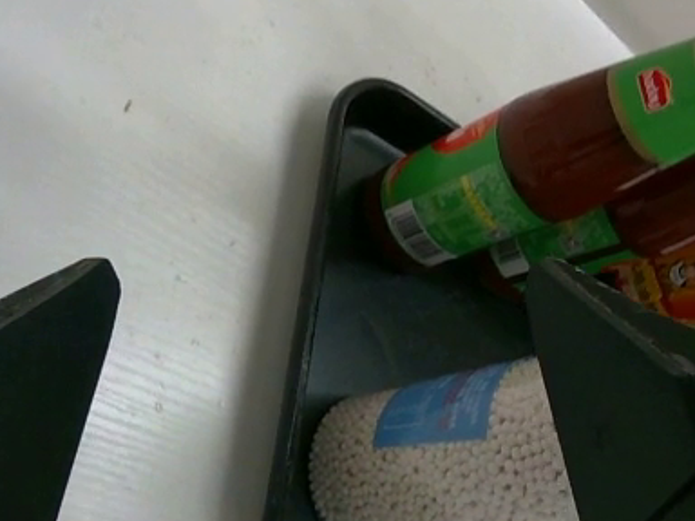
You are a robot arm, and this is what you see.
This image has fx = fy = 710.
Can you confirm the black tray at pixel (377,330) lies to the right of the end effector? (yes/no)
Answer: yes
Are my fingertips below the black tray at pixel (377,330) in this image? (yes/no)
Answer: no
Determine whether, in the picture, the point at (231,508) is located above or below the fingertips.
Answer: below
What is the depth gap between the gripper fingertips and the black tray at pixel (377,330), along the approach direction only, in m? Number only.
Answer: 0.070
